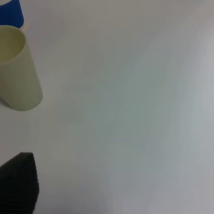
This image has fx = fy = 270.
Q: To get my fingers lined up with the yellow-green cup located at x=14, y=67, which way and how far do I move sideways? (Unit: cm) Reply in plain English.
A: Roughly 14.7 cm to the left for the yellow-green cup located at x=14, y=67.
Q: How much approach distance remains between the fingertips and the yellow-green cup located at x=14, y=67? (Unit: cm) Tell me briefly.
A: 21.7 cm from the fingertips.
